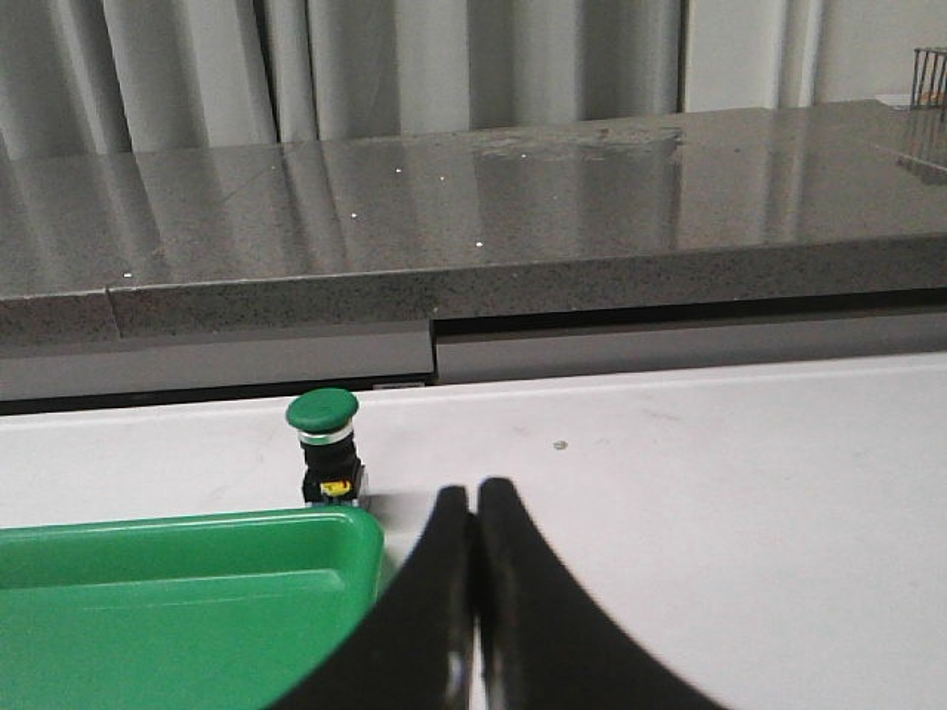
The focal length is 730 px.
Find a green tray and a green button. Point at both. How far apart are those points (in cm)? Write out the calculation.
Green tray: at (209, 610), depth ~ 37.1 cm
Green button: at (323, 410), depth ~ 39.0 cm
Offset across the image ~ 11.2 cm
Depth offset = 39.0 - 37.1 = 1.9 cm
Total distance = sqrt(offset across the image**2 + depth offset**2) = sqrt(11.2**2 + 1.9**2) = 11.4 cm
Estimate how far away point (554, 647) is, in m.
0.070
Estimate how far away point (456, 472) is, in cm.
46.3
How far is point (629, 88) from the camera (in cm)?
110.7
